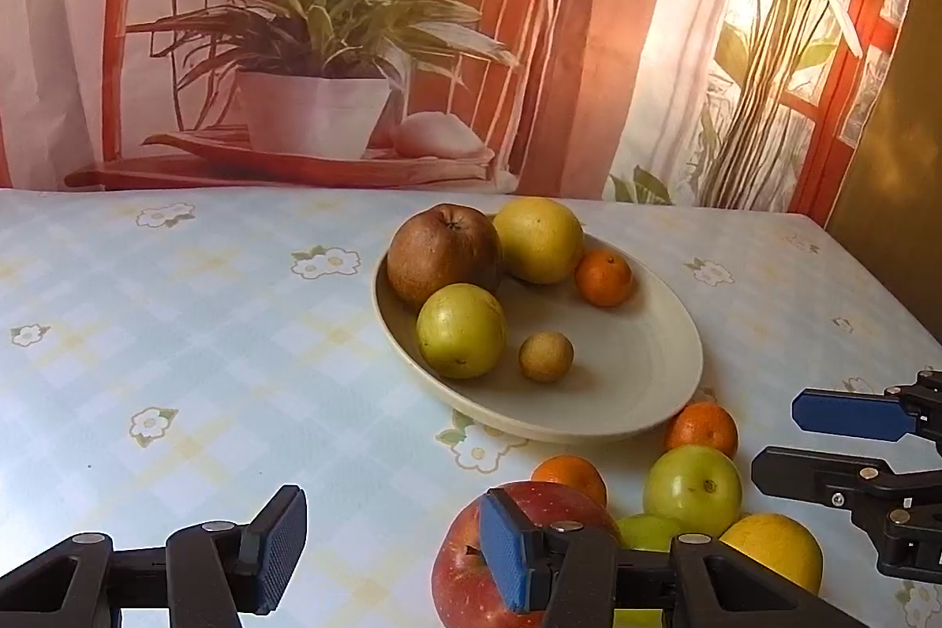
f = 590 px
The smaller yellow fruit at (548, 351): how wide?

The width of the smaller yellow fruit at (548, 351) is 2.8 centimeters.

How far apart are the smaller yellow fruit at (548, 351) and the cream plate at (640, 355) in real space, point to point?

The straight-line distance between the smaller yellow fruit at (548, 351) and the cream plate at (640, 355) is 8.1 centimeters.

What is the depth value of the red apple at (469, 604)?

From the lens, the red apple at (469, 604) is about 18.0 centimeters away.

